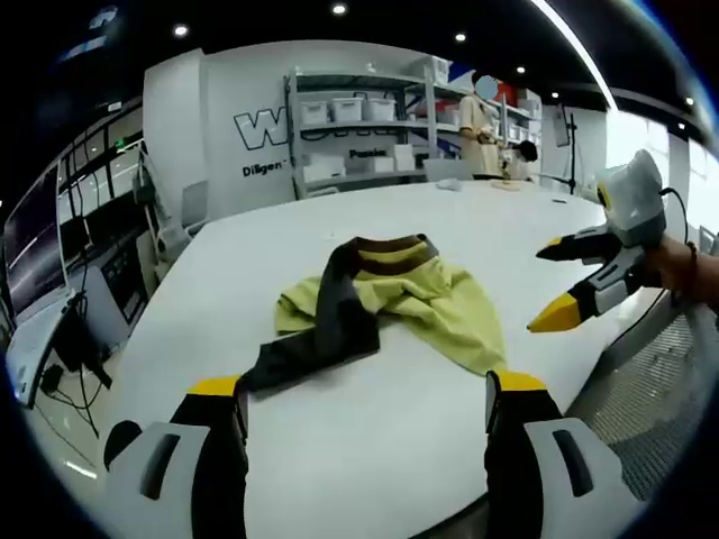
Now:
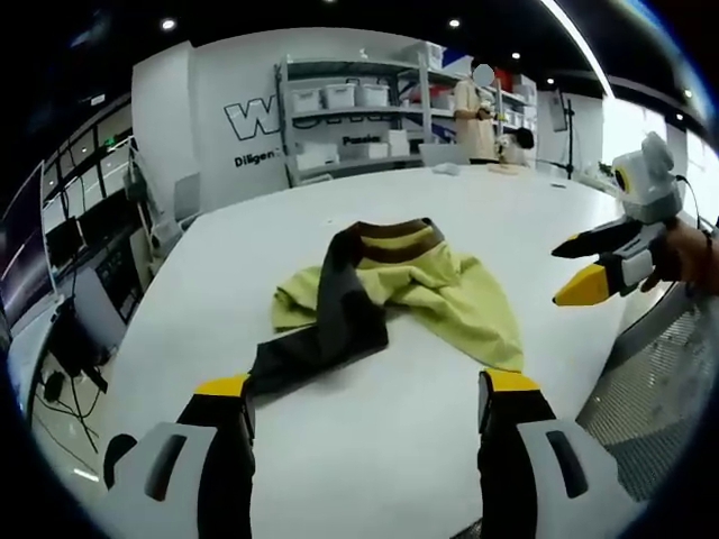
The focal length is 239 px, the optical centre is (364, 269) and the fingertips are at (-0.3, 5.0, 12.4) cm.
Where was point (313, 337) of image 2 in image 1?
[312, 340]
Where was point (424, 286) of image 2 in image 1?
[415, 298]
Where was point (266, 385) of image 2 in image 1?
[267, 380]
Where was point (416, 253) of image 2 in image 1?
[409, 267]
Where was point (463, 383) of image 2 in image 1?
[450, 387]
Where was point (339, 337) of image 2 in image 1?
[334, 341]
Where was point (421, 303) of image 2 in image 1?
[412, 313]
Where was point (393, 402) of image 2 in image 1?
[382, 400]
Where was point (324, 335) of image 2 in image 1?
[320, 338]
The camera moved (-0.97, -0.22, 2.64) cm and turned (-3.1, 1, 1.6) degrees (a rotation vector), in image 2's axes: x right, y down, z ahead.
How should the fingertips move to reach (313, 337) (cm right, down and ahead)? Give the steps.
Same point in image 1: (312, 340)
Lens distortion: too large to triangulate
Depth by eye: about 22.4 cm
Right of the camera: about -5.0 cm
Down from the camera: about 6.6 cm
Offset = (right, down, depth) - fingertips = (-5.0, 6.6, 22.4) - (-0.3, 5.0, 12.4) = (-4.7, 1.6, 10.0) cm
Between the fingers? no
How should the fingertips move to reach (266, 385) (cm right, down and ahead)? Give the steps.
Same point in image 1: (267, 380)
Lens distortion: large, but it has little effect on this depth
With the camera's turn undone = (267, 380) rotated by (3.1, -1, -1.6) degrees = (267, 368)
Disparity in y = 368 - 385 = -17 px
Pixels from centre = 368 - 269 = 99 px
Depth = (focal length * move down - pixels from centre * move ahead) / disparity = (239 * (-0.22) - 99 * 2.64) / (-17) = (-52.58 - 261.36) / (-17) = -313.94 / (-17) = 18.5 cm
Right of the camera: about -8.9 cm
Down from the camera: about 10.5 cm
Offset = (right, down, depth) - fingertips = (-8.9, 10.5, 18.5) - (-0.3, 5.0, 12.4) = (-8.6, 5.5, 6.1) cm
Between the fingers? no
